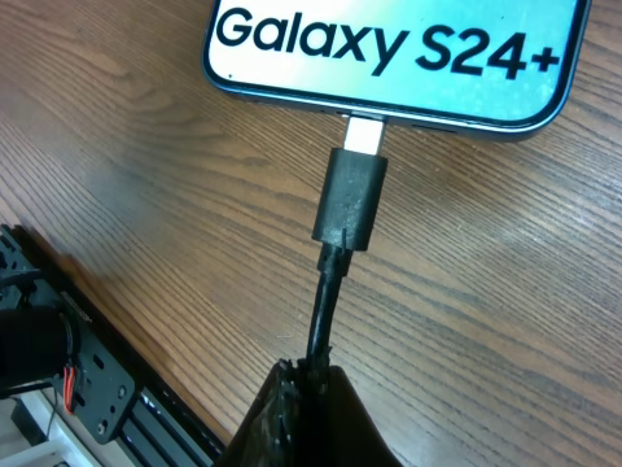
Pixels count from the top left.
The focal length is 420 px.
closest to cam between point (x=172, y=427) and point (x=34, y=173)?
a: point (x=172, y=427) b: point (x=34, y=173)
a
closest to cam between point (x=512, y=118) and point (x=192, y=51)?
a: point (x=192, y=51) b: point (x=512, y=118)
b
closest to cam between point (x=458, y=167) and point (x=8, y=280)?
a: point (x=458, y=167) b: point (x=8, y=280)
a
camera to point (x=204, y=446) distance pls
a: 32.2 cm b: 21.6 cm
a
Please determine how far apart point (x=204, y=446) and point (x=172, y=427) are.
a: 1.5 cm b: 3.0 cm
b
